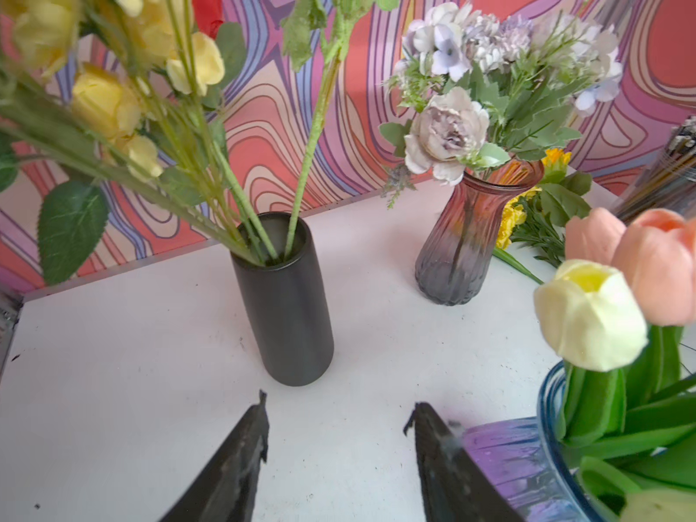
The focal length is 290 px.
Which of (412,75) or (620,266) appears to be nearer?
(620,266)

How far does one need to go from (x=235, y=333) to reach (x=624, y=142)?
87.0 centimetres

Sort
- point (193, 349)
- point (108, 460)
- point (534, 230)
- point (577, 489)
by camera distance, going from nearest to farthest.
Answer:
point (577, 489), point (108, 460), point (193, 349), point (534, 230)

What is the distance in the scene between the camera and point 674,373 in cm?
16.1

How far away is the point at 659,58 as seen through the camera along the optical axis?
567mm

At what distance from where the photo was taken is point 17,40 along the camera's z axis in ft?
0.374

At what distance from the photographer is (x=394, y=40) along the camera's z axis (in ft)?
1.577

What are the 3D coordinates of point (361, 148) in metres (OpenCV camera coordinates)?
(0.027, -0.212, 0.584)

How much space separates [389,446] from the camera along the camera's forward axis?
1.125ft

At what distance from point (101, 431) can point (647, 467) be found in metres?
0.496

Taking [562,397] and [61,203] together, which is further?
[562,397]

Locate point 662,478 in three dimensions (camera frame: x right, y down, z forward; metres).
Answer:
(0.154, 0.100, 0.150)

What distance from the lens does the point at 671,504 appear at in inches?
3.76

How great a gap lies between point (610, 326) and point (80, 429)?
50.7cm

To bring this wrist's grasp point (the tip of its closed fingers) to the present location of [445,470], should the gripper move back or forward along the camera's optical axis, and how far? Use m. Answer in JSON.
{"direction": "back", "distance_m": 0.027}

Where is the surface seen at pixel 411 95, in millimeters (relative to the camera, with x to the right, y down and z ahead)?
(53, -130, 245)

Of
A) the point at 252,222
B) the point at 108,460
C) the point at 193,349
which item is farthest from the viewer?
the point at 193,349

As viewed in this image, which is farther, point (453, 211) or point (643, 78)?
point (643, 78)

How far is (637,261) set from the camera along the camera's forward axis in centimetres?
12.2

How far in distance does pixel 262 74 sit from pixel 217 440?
46.6 cm

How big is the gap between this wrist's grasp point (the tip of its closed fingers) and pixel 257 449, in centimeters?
2.6

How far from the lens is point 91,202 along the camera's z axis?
0.442 feet

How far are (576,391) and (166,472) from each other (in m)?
0.393

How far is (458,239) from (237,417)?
0.348 m

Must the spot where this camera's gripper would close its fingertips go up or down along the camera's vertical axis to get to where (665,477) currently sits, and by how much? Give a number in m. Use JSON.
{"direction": "down", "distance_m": 0.049}

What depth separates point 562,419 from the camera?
0.166 m

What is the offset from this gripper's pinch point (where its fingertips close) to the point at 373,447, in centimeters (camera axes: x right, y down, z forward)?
(3.2, 15.3, 24.7)
